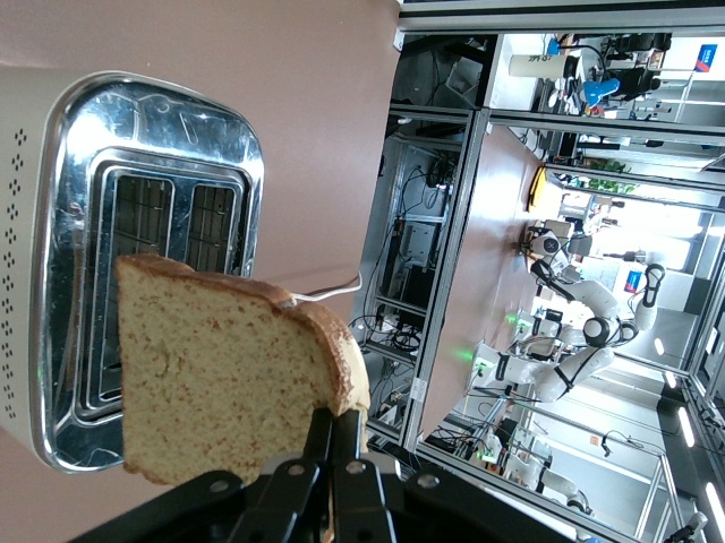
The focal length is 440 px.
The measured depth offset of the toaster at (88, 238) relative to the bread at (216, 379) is six centimetres.
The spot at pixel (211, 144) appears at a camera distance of twenty-eight centimetres.
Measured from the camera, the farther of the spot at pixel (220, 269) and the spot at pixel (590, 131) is the spot at pixel (590, 131).
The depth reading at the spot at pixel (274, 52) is fifty-four centimetres.
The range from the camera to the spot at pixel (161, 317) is eighteen centimetres.
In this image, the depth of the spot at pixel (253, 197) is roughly thirty-three centimetres.
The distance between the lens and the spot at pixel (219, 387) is seventeen centimetres.
